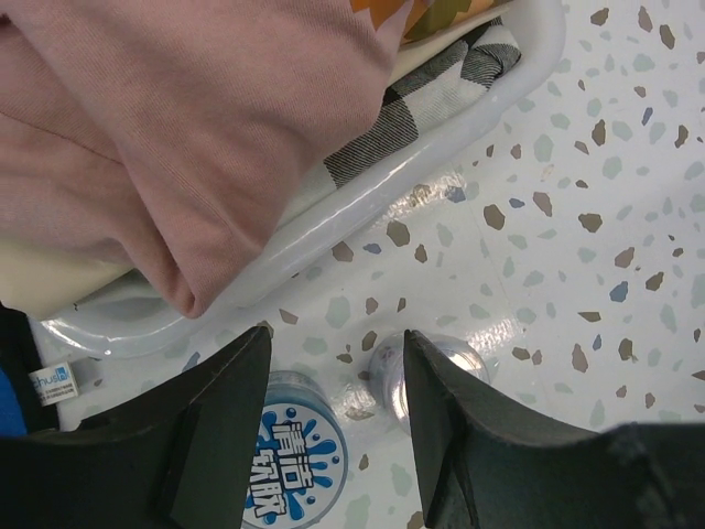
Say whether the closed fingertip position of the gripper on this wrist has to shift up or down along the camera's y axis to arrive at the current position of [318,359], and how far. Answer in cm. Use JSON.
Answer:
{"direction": "down", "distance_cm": 3.4}

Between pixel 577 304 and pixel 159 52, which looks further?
pixel 577 304

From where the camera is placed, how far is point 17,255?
13.9cm

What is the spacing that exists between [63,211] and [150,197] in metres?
0.025

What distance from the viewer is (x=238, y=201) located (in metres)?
0.132

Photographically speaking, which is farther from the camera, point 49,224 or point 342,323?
point 342,323

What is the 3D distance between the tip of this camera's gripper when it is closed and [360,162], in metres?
0.072

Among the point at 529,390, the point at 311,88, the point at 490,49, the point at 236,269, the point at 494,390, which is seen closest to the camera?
the point at 494,390

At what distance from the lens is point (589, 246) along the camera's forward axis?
31.5 cm

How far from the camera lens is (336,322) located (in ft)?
0.913

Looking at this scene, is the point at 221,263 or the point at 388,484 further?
the point at 388,484

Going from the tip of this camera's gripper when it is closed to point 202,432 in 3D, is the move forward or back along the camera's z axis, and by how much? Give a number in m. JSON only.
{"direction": "back", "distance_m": 0.066}

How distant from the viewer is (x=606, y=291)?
315 mm

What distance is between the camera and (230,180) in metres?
0.127

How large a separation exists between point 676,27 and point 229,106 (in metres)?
0.399

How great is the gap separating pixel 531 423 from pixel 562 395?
26.6 centimetres

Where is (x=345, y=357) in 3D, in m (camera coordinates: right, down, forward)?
(-0.009, 0.058, 0.278)

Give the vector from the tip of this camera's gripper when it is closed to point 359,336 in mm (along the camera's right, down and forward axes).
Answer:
(8, 20, 132)

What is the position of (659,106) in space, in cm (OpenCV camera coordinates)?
(23.6, -12.7, 33.4)

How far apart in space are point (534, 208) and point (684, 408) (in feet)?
0.623

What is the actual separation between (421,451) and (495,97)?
0.154m

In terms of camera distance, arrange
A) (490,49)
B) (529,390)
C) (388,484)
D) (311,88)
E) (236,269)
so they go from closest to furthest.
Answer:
(311,88), (236,269), (490,49), (388,484), (529,390)

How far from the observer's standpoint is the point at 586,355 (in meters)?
0.308

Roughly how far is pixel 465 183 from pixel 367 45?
0.192 meters

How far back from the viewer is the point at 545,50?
0.652ft

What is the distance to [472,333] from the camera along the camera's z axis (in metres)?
0.294

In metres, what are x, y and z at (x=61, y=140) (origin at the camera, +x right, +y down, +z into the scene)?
(-0.094, -0.040, 0.134)
